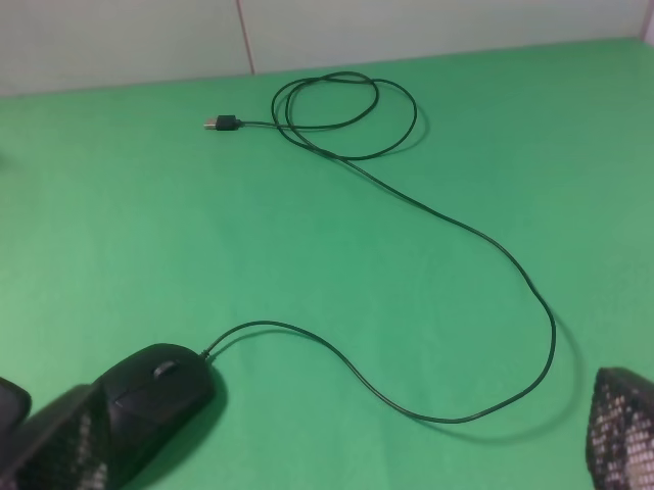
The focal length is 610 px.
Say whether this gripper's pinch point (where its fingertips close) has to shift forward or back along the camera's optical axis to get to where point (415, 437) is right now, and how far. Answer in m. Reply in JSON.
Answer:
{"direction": "forward", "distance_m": 0.257}

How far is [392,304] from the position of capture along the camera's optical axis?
0.447 meters

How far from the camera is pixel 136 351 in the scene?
43.9 cm

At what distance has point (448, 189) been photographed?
526 millimetres

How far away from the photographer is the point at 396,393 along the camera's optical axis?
1.306ft

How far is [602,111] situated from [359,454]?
1.329ft

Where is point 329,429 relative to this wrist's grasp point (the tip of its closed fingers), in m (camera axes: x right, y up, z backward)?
(-0.002, -0.082, -0.266)

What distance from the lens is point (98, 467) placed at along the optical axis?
11.4cm

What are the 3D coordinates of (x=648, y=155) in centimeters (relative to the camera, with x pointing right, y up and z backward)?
(27.8, 8.0, -53.3)

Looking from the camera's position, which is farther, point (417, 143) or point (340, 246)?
point (417, 143)

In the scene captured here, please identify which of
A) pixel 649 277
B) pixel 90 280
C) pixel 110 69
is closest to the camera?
pixel 649 277

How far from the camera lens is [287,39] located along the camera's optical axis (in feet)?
2.100

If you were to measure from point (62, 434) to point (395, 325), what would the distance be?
13.66 inches

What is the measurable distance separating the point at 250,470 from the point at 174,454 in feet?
0.165

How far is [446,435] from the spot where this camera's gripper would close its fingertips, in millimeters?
278

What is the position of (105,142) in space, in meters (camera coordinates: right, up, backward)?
(-0.217, 0.106, -0.616)

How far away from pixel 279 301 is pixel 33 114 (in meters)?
0.387

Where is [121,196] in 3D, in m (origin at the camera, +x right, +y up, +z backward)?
(-0.183, 0.048, -0.557)

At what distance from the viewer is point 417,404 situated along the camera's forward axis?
391 mm

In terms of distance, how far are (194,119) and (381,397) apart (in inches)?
14.47

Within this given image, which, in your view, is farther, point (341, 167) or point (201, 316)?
point (341, 167)

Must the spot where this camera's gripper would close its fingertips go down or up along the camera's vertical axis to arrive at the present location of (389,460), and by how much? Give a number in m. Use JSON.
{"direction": "down", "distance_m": 0.095}

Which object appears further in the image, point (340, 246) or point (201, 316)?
point (340, 246)

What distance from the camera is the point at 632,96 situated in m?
0.593

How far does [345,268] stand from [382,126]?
0.609 ft

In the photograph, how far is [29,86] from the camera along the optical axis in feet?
2.190

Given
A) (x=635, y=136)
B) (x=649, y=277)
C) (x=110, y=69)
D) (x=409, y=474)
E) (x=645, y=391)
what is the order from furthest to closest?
(x=110, y=69) > (x=635, y=136) > (x=649, y=277) > (x=409, y=474) > (x=645, y=391)
